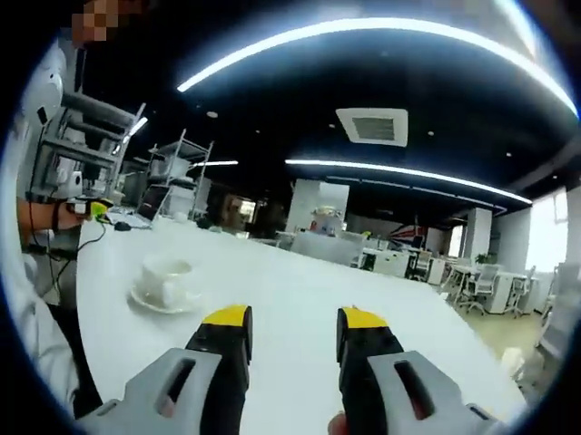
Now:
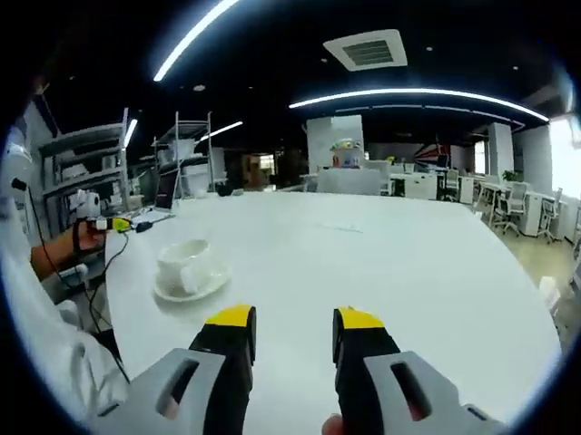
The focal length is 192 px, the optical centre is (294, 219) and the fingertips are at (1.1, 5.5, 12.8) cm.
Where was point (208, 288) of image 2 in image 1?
[181, 306]
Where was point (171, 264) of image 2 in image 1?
[155, 275]
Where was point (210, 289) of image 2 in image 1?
[183, 308]
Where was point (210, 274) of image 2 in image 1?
[185, 294]
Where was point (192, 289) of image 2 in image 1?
[169, 303]
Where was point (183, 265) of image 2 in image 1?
[165, 279]
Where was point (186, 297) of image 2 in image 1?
[159, 308]
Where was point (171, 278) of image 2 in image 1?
[149, 287]
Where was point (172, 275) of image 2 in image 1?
[151, 285]
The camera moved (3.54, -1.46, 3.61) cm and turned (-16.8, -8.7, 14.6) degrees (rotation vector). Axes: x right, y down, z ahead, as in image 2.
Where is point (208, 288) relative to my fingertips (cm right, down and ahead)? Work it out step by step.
Same point in image 1: (181, 306)
Lens distortion: too large to triangulate
Estimated depth ≈ 28.4 cm
Right of the camera ≈ -14.4 cm
Down from the camera ≈ 11.7 cm
From the fingertips = (right, down, depth) − fingertips = (-14.4, 11.7, 28.4) − (1.1, 5.5, 12.8) = (-15.5, 6.2, 15.6) cm
Between the fingers? no
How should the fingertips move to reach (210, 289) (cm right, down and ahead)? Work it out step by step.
Same point in image 1: (183, 308)
Lens distortion: too large to triangulate
Estimated depth ≈ 27.1 cm
Right of the camera ≈ -13.4 cm
Down from the camera ≈ 11.3 cm
From the fingertips = (right, down, depth) − fingertips = (-13.4, 11.3, 27.1) − (1.1, 5.5, 12.8) = (-14.5, 5.8, 14.3) cm
Between the fingers? no
